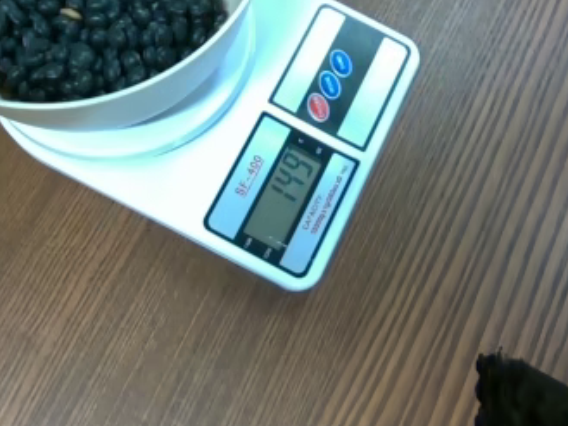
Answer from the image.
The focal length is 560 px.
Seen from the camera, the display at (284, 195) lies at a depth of 278 mm.
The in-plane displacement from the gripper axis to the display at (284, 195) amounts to 27 mm right and 55 mm down.
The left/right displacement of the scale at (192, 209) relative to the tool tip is 18 mm left.
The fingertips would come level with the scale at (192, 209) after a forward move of 168 mm.
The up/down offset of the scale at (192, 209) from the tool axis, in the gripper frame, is 59 mm down.
